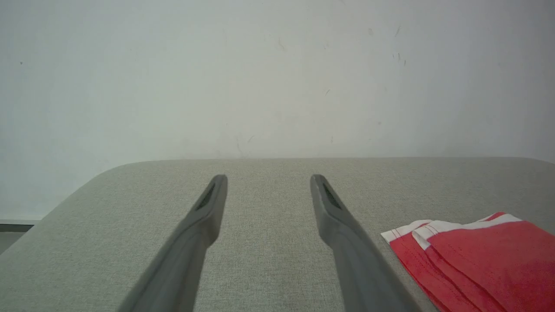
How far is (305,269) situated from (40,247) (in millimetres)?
334

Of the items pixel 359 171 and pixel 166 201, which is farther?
pixel 359 171

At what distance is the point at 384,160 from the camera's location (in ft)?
1.480

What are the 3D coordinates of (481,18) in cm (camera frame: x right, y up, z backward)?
(47.7, 30.6, -46.6)

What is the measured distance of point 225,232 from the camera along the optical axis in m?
0.261

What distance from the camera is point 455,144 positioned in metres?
0.619

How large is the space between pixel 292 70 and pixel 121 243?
0.461 metres

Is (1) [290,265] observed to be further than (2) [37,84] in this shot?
No

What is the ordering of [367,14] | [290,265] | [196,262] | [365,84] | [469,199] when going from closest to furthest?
[196,262], [290,265], [469,199], [367,14], [365,84]

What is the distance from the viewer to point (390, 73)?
0.522m

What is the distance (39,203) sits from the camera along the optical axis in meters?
0.694

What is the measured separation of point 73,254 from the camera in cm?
24.4

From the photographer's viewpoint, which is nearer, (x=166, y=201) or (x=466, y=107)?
(x=166, y=201)

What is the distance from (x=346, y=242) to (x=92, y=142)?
2.468ft

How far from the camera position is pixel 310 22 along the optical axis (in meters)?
0.469

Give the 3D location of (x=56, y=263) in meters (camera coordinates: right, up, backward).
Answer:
(-0.253, -0.131, -0.234)

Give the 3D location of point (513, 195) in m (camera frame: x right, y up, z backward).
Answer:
(0.388, -0.073, -0.329)

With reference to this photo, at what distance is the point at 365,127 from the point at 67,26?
75.6 centimetres

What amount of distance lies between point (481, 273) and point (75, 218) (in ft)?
1.595

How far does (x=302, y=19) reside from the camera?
466 mm

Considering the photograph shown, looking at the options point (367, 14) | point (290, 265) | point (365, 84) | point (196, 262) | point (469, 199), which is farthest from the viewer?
point (365, 84)

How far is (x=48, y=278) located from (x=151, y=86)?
432mm

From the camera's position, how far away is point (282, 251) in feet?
0.774
